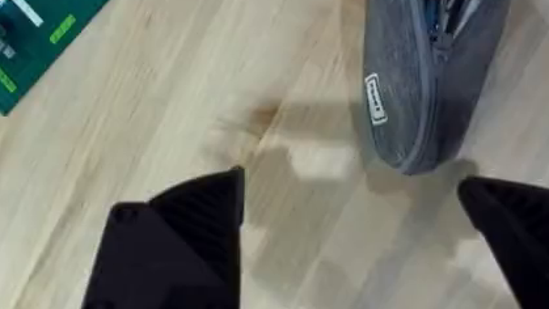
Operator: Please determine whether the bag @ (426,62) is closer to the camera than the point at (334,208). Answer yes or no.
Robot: yes
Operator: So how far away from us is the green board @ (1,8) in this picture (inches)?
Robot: Close to 17.8 in.
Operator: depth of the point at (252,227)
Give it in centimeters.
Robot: 42.5 cm or so.
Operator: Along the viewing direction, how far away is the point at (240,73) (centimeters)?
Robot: About 42.7 cm from the camera.
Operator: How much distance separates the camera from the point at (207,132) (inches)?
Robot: 16.9 in or so.
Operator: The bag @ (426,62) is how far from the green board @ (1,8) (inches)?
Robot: 15.6 in or so.
